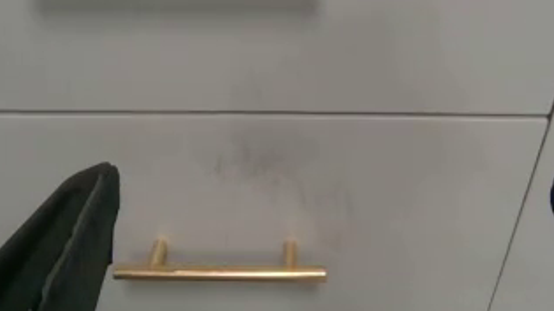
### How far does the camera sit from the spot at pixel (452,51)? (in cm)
33.4 cm

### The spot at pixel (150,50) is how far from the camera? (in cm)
34.2 cm

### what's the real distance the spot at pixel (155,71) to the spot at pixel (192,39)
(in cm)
3.2 cm

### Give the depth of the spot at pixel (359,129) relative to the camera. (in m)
0.370 m

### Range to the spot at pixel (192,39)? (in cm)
33.7 cm

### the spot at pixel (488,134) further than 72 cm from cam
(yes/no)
No

